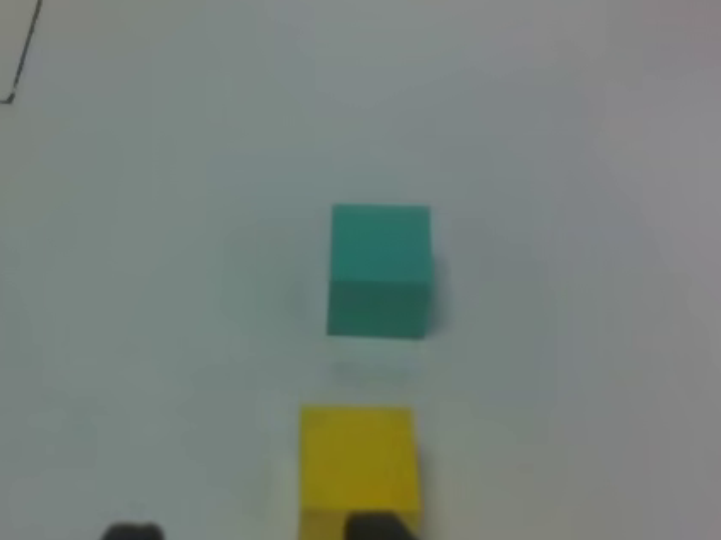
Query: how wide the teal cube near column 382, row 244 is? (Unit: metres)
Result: approximately 0.040 m
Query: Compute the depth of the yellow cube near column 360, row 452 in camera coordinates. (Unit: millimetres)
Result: approximately 365 mm
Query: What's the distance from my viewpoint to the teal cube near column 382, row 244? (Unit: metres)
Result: approximately 0.415 m
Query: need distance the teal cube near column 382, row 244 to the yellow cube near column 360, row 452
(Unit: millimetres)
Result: approximately 93 mm
